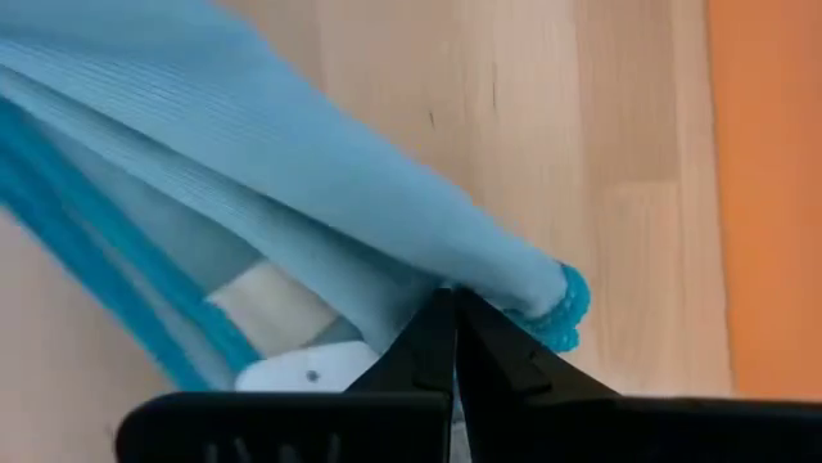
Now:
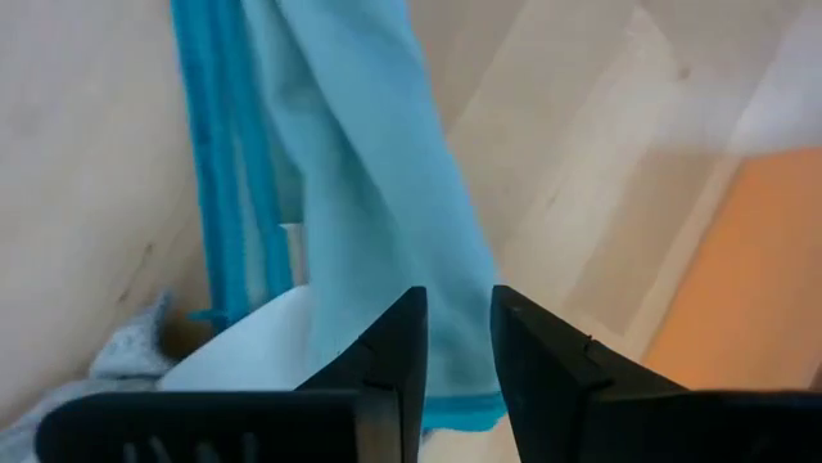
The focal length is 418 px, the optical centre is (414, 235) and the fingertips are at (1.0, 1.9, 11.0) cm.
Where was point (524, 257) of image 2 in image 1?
[502, 170]
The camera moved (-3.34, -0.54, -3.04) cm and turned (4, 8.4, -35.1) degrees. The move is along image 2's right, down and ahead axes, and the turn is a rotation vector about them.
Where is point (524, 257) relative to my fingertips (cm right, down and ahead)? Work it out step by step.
Match in image 1: (502, 170)
Lens distortion: small
With the camera's turn undone = (502, 170) rotated by (-4, -8.4, 35.1) degrees = (455, 242)
Parallax in x = 455 - 524 = -69 px
Pixels from centre = 455 - 414 = 41 px
Depth = (focal length × move right - pixels from centre × move ahead) / parallax = (418 × (-3.34) - 41 × (-3.04)) / (-69) = (-1396.12 - (-124.64)) / (-69) = -1271.48 / (-69) = 18.4 cm
Right of the camera = (x - centre x) × depth / focal length = (524 - 414) × 18.4 / 418 = 4.8 cm
Down from the camera = (y - centre y) × depth / focal length = (257 - 235) × 18.4 / 418 = 1.0 cm
Offset = (right, down, depth) - fingertips = (4.8, 1.0, 18.4) - (1.0, 1.9, 11.0) = (3.8, -0.9, 7.4) cm
Between the fingers? no
